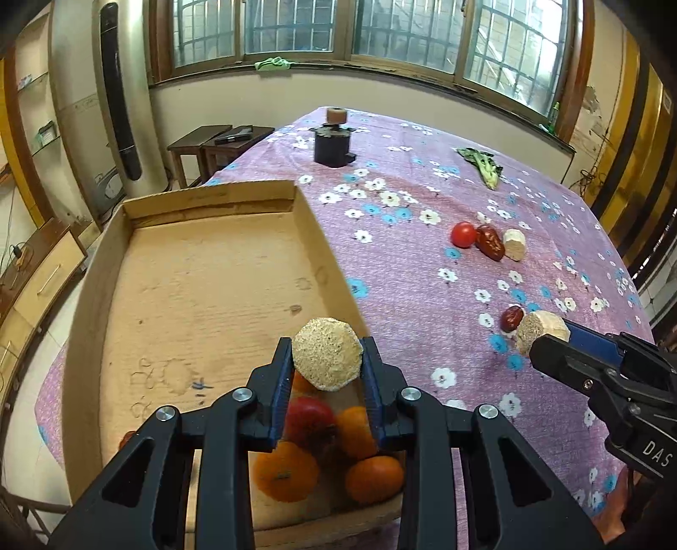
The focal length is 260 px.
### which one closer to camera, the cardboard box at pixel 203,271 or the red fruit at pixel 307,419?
red fruit

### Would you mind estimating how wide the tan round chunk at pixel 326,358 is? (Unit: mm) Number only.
29

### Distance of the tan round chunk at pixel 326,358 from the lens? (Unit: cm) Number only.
10.6

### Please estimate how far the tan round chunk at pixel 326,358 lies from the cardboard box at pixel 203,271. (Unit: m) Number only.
0.161

